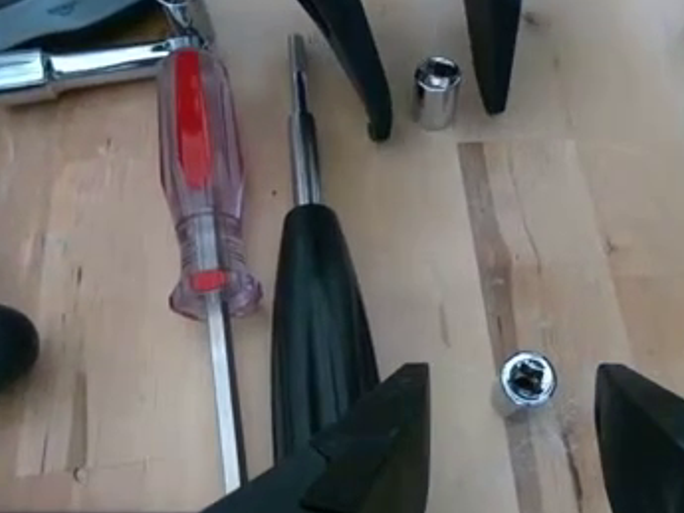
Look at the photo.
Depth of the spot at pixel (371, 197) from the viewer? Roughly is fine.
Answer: 22 centimetres, roughly.
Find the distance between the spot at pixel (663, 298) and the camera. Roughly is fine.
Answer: Around 19 centimetres.
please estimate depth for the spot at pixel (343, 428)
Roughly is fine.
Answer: The camera is 8 centimetres from the spot at pixel (343, 428).
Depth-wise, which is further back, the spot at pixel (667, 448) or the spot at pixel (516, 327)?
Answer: I'd go with the spot at pixel (516, 327).
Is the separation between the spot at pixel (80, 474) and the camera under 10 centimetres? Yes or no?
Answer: No.
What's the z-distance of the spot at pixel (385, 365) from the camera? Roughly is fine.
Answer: Estimated at 19 centimetres.
